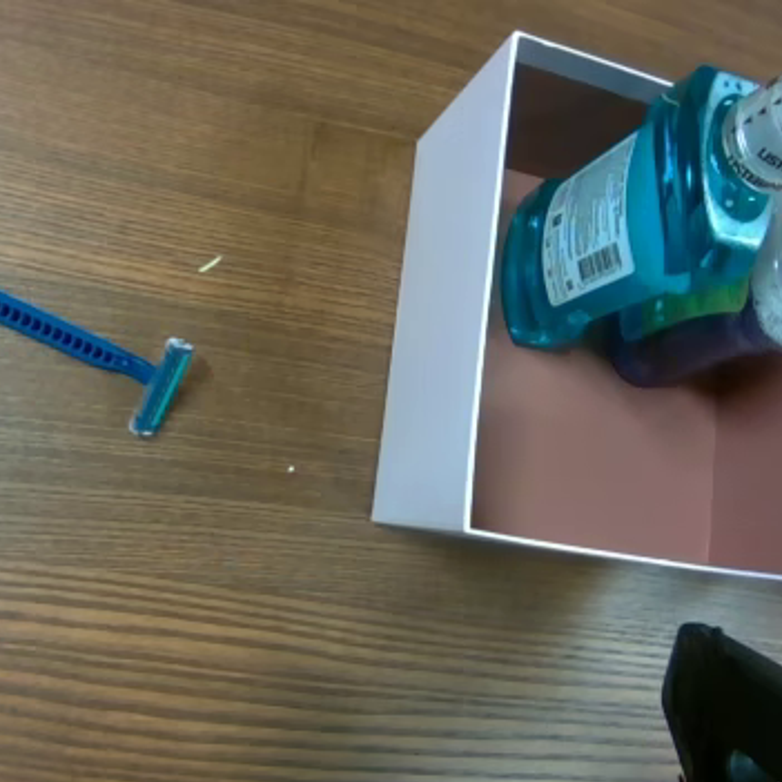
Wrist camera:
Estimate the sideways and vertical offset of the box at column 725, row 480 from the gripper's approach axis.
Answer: 21.0 centimeters to the right, then 12.8 centimeters down.
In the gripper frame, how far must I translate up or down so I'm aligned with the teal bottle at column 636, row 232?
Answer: 1.3 centimeters up.
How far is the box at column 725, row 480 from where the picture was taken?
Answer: About 37.3 centimeters.
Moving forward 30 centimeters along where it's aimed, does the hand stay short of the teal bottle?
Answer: No.
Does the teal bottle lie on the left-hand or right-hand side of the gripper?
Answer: Right.
